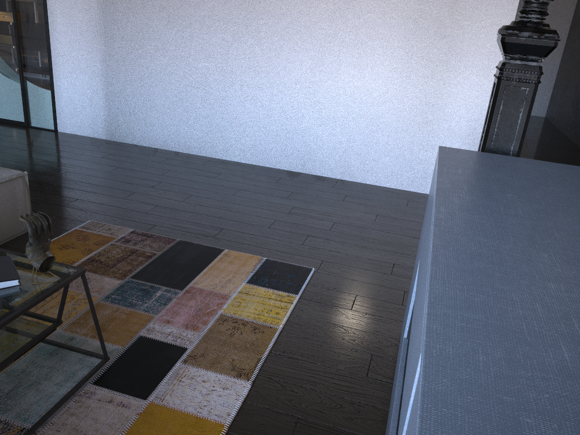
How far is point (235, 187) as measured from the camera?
3864mm

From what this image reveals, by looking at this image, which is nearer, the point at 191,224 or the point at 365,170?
the point at 191,224

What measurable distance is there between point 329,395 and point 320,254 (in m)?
1.17

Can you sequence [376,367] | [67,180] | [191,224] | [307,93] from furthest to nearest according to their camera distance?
1. [307,93]
2. [67,180]
3. [191,224]
4. [376,367]

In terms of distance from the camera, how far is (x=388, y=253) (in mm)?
2992

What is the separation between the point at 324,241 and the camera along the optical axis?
3.08 metres

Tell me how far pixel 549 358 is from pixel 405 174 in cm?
355

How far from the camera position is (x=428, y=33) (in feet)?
12.3

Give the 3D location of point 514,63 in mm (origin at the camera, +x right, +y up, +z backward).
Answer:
(861, 604, -1931)

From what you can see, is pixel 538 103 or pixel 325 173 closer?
pixel 325 173

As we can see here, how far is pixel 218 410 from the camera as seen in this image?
5.51ft

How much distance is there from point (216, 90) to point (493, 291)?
3.85 m

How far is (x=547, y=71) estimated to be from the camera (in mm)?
8741

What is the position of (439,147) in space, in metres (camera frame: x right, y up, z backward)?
(0.57, 0.28, -1.90)

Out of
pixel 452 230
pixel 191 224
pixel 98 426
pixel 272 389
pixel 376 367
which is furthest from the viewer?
pixel 191 224

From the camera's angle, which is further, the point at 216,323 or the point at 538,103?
the point at 538,103

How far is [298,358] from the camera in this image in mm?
1992

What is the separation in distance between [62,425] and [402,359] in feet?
3.56

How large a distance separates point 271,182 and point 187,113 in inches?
43.3

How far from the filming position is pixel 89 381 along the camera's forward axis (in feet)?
5.76

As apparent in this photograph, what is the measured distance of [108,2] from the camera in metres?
4.37

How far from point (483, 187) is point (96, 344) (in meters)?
1.51

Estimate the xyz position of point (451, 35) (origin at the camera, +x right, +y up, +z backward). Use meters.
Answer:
(1.19, 1.36, -3.71)
